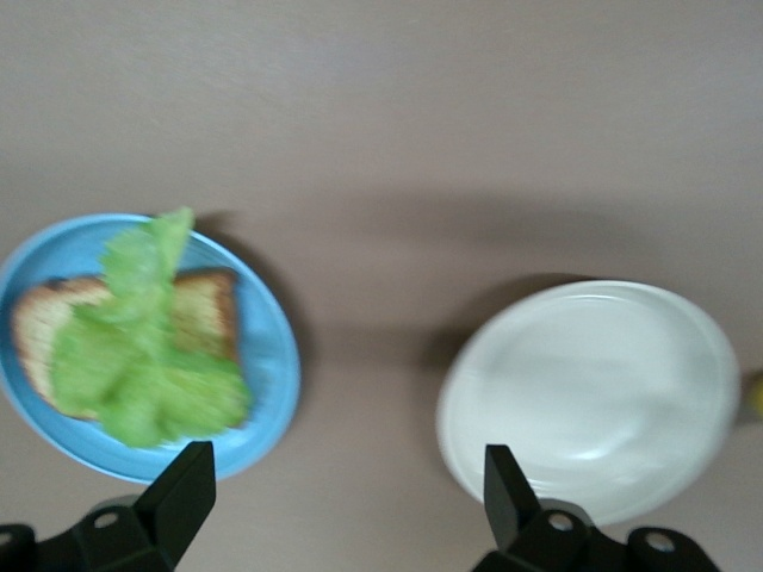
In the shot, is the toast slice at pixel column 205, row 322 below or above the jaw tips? above
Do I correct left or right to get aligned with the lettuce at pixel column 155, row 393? left
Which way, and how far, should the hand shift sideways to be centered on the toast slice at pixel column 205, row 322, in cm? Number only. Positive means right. -10
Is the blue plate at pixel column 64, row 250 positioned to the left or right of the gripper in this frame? left
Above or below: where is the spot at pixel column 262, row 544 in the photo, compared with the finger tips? below
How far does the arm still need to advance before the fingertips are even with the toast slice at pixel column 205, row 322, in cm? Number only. 13
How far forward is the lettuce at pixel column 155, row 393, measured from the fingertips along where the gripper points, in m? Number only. 0.13
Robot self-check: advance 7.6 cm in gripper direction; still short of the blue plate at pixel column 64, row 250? yes
